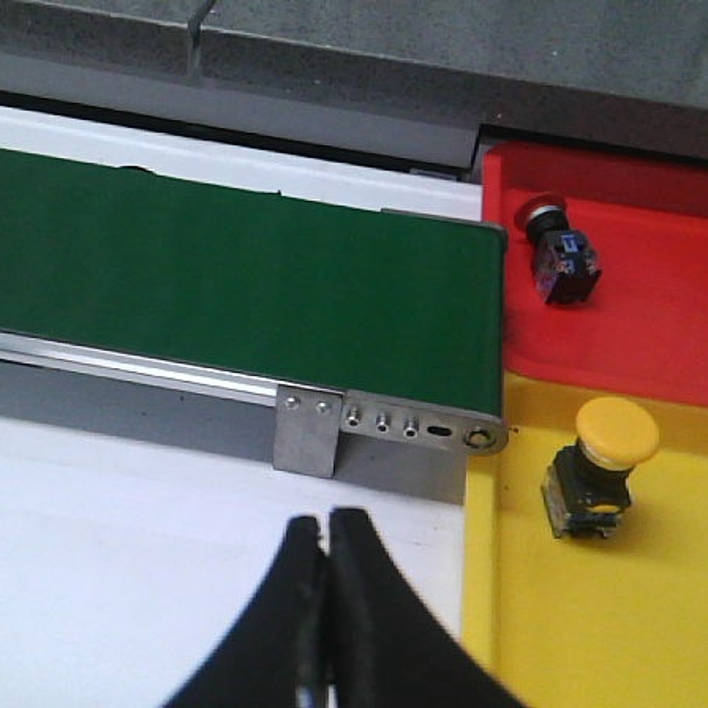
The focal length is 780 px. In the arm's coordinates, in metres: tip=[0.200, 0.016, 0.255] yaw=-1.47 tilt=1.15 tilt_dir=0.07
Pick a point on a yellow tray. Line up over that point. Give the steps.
Yellow tray: pixel (704, 631)
Spot straight below the gripper: below the image
Gap right in the image ≈ 0.189 m
Gap up in the image ≈ 0.114 m
Image right, in the arm's axes = (cos(yaw), sin(yaw)) = (cos(-1.47), sin(-1.47)) = (0.101, -0.995)
Image up, in the arm's axes = (-sin(yaw), cos(yaw)) = (0.995, 0.101)
Move = gap right × image right + gap up × image up = 0.189 × (0.101, -0.995) + 0.114 × (0.995, 0.101) = (0.133, -0.177) m
Target = tip + move = (0.200, 0.016) + (0.133, -0.177) = (0.333, -0.161) m
Length of the move = √(0.133² + (-0.177)²) = 0.221 m
Lined up before moving (within 0.02 m)? 0.221 ≥ 0.02, so no
